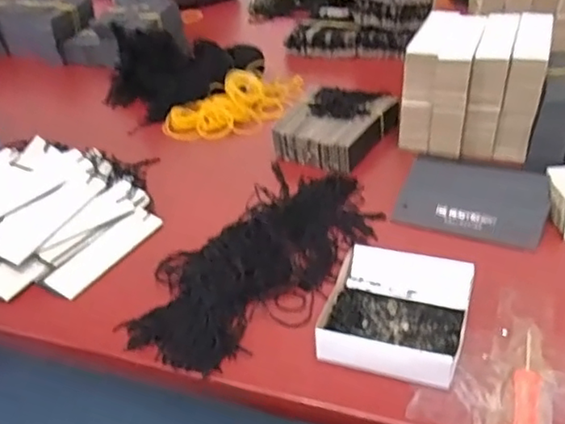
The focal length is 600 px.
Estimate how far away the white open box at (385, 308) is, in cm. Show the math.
Edge pixels: (324, 304), (464, 334)
True span ≈ 10.9 cm
Span in the image = √((464 - 324)² + (334 - 304)²) = 143 px
Distance from the camera = focal length · true span / span in the image = 600 · 10.9 / 143 = 45.7 cm
